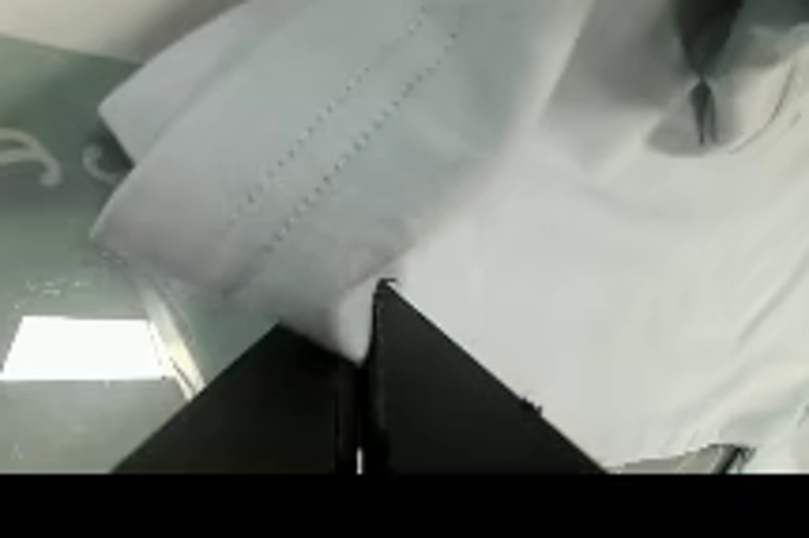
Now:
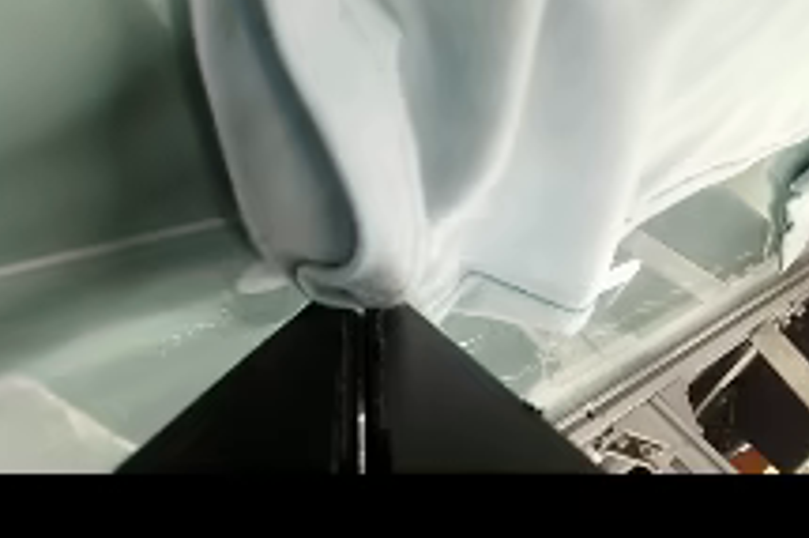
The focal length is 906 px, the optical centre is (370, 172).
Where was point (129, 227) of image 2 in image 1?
out of view
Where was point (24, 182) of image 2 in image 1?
out of view
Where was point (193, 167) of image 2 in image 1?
out of view
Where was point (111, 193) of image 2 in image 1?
out of view
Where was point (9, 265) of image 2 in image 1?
out of view
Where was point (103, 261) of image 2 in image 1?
out of view
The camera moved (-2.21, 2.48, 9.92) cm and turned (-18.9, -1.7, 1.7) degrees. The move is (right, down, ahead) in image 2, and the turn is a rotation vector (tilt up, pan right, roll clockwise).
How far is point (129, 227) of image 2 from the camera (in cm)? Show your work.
Same point in image 1: out of view, so can't triangulate
Depth by eye ~ 12.8 cm
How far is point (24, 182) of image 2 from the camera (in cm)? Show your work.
Same point in image 1: out of view, so can't triangulate
Depth by eye ~ 11.2 cm
